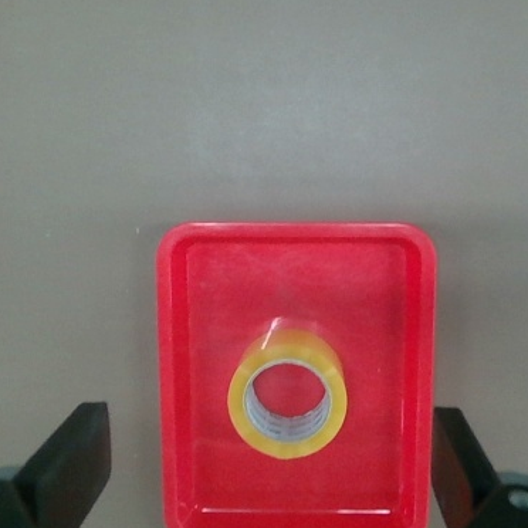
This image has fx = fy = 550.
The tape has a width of 4 in.
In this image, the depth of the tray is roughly 22 in.
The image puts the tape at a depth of 20 in.
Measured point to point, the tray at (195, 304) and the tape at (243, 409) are 4 in apart.
